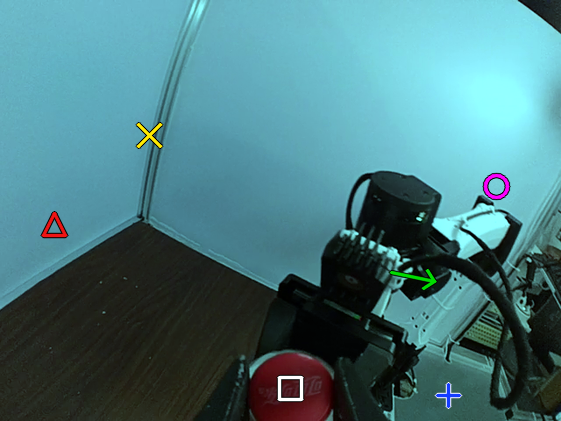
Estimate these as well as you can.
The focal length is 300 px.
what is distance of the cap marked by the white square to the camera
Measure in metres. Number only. 0.081
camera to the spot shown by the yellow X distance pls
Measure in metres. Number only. 0.721
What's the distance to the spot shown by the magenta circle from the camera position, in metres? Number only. 0.591
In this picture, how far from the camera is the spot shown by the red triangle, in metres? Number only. 0.496
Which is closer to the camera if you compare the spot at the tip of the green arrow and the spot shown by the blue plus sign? spot at the tip of the green arrow
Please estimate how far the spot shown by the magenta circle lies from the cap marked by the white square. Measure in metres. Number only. 0.729
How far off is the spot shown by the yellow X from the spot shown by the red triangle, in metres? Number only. 0.349
